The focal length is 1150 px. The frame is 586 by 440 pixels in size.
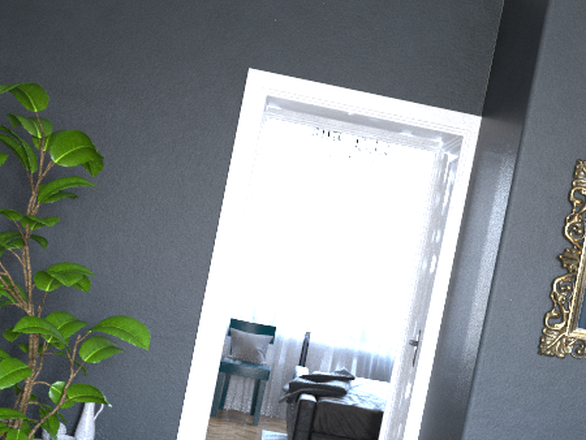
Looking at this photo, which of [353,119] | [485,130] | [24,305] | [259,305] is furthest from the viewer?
[259,305]

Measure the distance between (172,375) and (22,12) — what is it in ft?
6.07

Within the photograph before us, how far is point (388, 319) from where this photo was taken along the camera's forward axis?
33.1 ft

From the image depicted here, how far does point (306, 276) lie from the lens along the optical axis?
10.1m

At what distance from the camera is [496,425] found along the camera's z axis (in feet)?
14.5

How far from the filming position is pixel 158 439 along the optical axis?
18.2 ft

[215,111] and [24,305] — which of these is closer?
[24,305]

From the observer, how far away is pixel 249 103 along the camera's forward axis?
554 cm

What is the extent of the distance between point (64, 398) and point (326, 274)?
579cm

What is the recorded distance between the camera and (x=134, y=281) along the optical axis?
555 centimetres

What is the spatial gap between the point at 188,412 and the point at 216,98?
150cm

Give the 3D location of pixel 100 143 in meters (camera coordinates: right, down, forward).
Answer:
(-0.91, -0.36, 5.57)

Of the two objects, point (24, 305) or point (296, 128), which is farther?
point (296, 128)

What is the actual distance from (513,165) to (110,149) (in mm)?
2039

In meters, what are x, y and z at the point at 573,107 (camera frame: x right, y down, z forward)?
(1.09, -0.44, 4.46)

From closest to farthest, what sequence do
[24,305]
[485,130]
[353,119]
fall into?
[24,305], [485,130], [353,119]

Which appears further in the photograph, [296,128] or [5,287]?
[296,128]

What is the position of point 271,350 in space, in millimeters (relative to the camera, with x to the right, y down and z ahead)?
(-187, 1147, 10089)

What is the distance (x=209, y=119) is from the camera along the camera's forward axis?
558 centimetres

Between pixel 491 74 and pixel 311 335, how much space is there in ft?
16.3

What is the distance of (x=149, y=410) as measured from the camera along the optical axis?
5.54m

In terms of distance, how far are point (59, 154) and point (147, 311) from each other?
4.37 feet

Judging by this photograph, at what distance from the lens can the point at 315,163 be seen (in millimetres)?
10103
